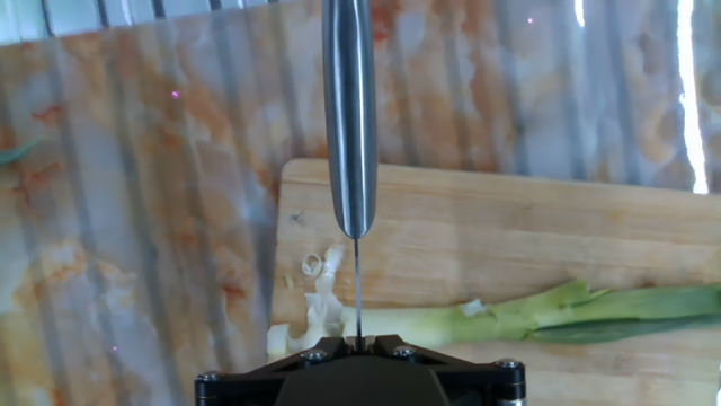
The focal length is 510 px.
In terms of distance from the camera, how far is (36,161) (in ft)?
1.188

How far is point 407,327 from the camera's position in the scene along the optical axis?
14.01 inches

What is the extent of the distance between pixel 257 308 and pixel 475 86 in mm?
228

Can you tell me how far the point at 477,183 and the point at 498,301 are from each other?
0.283 ft

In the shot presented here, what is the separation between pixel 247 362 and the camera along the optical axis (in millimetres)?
377

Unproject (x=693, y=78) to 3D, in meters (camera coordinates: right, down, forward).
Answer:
(0.242, -0.097, 0.375)

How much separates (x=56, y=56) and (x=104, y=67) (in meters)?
0.033

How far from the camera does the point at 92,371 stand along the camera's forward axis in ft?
1.228

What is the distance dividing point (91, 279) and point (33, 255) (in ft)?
0.146

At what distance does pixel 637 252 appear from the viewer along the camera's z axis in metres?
0.366

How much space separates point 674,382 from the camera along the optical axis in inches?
14.65

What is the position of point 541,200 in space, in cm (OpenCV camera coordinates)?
(12.5, -0.7, 36.2)

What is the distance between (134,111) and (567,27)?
1.035ft

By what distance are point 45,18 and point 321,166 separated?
0.720 feet

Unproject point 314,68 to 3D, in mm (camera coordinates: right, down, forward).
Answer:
(-36, -102, 365)

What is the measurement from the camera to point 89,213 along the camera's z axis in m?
0.366

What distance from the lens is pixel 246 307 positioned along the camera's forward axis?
37.5 centimetres

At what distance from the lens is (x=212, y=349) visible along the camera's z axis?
37.7 cm
